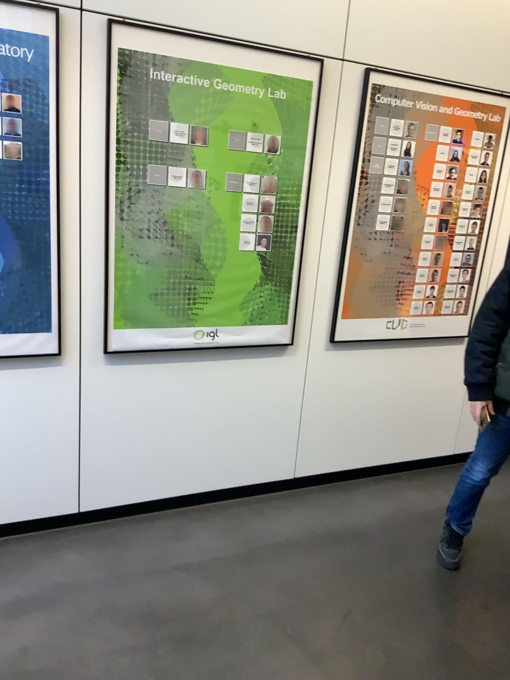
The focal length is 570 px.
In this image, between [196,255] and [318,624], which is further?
[196,255]

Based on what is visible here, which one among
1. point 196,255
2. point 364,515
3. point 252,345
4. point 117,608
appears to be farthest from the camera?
point 364,515

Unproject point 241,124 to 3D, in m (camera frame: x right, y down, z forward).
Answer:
(-0.05, -0.88, 2.40)

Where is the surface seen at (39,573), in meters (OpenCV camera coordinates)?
(-0.86, 0.97, 2.28)

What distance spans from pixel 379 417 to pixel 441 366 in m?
0.48

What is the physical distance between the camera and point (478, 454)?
2385mm

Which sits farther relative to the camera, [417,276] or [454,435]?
[454,435]

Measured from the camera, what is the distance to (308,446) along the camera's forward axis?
3.06 meters

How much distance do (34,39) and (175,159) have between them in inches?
25.3

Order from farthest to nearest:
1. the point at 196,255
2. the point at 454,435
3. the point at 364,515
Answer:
the point at 454,435 > the point at 364,515 > the point at 196,255

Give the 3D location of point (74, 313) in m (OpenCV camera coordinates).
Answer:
(-0.74, -0.08, 2.35)

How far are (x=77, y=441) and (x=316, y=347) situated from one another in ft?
4.05

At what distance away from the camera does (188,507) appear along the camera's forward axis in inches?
111

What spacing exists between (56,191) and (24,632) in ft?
5.26

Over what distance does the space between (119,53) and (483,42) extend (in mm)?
1823

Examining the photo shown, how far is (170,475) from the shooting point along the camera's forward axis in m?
2.76

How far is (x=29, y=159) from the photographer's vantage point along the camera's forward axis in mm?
2094

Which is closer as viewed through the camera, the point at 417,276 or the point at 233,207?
the point at 233,207

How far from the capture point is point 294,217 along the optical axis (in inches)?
103

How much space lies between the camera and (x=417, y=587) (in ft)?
7.91

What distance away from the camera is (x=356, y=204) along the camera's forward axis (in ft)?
9.01

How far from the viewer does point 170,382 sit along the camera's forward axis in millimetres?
2619

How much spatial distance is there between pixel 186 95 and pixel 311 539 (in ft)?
6.70
